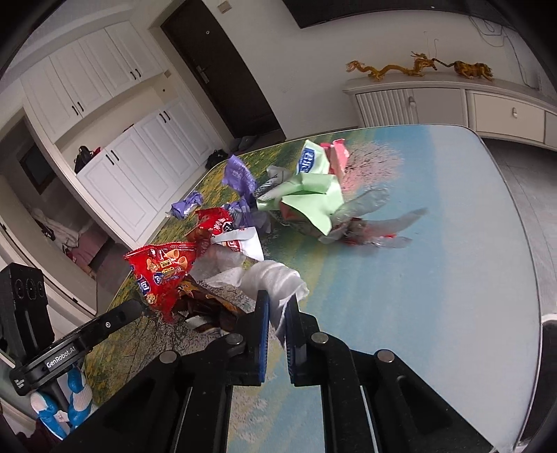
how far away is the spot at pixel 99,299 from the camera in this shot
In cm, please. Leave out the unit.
172.0
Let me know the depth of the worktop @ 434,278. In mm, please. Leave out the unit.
118
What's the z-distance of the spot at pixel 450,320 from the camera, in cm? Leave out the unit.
9.5
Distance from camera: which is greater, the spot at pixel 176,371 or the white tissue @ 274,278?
white tissue @ 274,278
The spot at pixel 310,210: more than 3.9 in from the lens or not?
yes
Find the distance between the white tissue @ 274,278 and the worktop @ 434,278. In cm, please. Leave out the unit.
11.2
